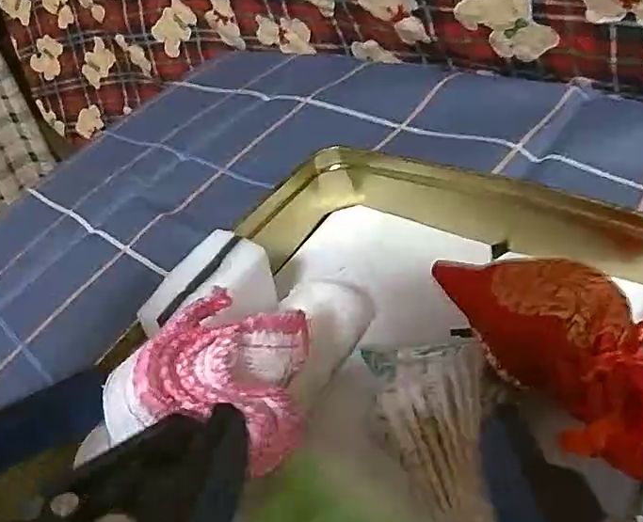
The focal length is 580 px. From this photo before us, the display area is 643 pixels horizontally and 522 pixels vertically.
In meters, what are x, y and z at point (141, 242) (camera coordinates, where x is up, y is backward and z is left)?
(0.012, -0.358, 0.115)

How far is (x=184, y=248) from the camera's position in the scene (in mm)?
342

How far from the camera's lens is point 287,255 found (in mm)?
298

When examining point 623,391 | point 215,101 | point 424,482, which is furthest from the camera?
point 215,101

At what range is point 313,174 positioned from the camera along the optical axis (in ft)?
0.963

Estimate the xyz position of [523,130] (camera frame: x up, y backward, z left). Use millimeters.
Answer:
(84, -348, -128)

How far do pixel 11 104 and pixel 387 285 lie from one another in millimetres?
827

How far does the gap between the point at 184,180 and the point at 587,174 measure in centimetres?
26.8

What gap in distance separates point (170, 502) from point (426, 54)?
424mm

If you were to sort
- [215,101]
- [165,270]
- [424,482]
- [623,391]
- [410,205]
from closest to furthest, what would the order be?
[623,391] → [424,482] → [410,205] → [165,270] → [215,101]

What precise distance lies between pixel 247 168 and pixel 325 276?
139 mm

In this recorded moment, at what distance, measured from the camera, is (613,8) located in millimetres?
305

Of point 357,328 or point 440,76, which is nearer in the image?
point 357,328

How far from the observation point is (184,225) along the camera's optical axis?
0.360m

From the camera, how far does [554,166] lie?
31.6 cm

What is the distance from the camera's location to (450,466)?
0.174 m

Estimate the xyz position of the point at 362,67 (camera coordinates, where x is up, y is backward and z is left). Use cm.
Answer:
(16.3, -46.7, -3.3)

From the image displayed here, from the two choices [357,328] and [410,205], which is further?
[410,205]

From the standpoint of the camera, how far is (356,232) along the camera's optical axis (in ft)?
0.986

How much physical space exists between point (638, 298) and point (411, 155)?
0.588ft

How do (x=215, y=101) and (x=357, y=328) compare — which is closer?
(x=357, y=328)

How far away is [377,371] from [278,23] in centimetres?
42.5

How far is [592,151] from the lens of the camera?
1.043ft
